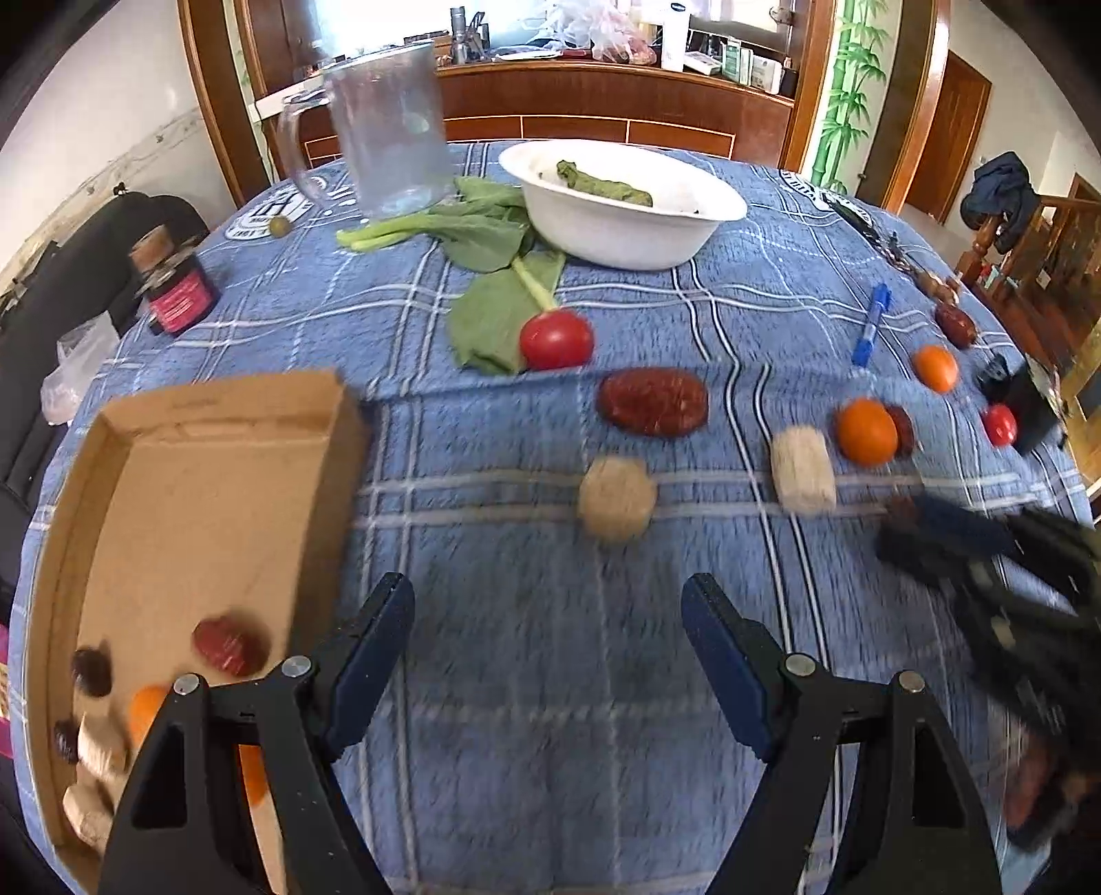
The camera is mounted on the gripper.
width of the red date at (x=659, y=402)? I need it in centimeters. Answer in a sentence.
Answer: From the image, the width of the red date at (x=659, y=402) is estimated at 2.7 centimeters.
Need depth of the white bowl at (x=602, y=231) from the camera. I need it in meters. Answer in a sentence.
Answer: The z-distance from the camera to the white bowl at (x=602, y=231) is 0.198 meters.
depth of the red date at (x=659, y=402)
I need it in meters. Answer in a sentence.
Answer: Relative to the camera, the red date at (x=659, y=402) sits at a depth of 0.157 meters.
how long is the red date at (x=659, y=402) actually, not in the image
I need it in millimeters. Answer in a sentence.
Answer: The longest side of the red date at (x=659, y=402) is approximately 45 millimeters.
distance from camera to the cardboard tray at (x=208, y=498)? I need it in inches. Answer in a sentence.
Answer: The cardboard tray at (x=208, y=498) is at a depth of 6.1 inches.
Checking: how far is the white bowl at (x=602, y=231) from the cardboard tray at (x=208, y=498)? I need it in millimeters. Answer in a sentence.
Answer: The Euclidean distance from the white bowl at (x=602, y=231) to the cardboard tray at (x=208, y=498) measures 242 millimeters.
